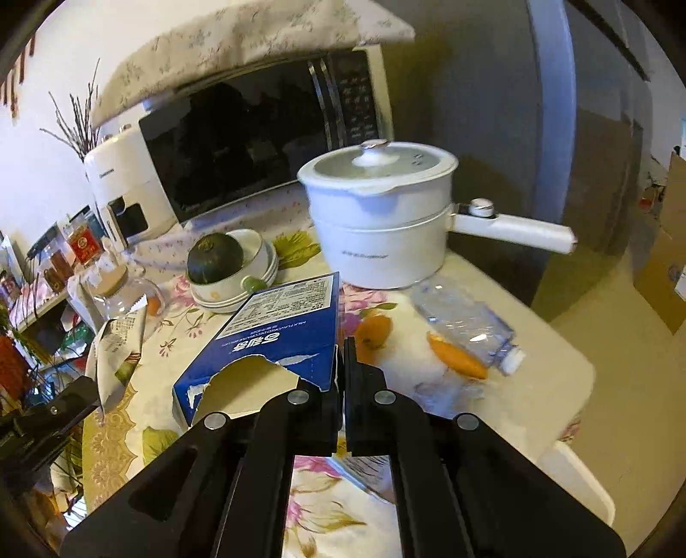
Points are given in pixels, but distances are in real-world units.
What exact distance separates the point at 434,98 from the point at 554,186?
1.180 ft

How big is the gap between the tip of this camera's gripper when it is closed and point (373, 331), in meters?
0.208

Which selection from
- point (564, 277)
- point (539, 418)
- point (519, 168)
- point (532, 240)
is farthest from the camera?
point (564, 277)

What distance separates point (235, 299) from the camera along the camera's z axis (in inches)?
15.48

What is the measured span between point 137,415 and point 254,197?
1.551 ft

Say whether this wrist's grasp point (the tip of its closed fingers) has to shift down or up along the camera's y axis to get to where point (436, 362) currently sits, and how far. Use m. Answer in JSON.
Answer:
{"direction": "down", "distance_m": 0.064}

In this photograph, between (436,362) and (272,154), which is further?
(272,154)

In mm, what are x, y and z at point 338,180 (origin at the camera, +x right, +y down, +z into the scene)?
(-6, -121, 305)

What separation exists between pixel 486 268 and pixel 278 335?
0.568 metres

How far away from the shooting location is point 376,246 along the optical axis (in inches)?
13.58

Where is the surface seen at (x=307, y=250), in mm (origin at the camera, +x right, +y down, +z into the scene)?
(-72, -60, 527)

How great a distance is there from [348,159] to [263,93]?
204 millimetres

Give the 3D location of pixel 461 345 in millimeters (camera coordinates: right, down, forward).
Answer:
(141, 77, 286)

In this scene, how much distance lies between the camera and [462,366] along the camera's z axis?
0.886 ft

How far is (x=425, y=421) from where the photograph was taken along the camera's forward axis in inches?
2.71

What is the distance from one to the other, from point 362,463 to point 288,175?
48.8cm

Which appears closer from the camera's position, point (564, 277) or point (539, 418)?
point (539, 418)

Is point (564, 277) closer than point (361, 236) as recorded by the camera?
No

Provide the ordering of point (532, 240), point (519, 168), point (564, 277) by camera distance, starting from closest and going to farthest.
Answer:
1. point (532, 240)
2. point (519, 168)
3. point (564, 277)

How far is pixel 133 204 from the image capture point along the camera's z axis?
0.462 meters

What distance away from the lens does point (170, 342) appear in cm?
39.3

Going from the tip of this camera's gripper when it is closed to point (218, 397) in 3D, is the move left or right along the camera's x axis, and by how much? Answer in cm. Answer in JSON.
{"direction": "left", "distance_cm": 5.8}

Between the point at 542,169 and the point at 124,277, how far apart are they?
754 mm

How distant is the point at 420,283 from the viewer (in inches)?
15.54

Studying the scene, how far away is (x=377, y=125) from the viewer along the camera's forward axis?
461mm

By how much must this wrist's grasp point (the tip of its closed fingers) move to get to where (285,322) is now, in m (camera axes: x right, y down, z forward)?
(-0.033, -0.014, 0.012)

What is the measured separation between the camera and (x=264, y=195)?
52.1cm
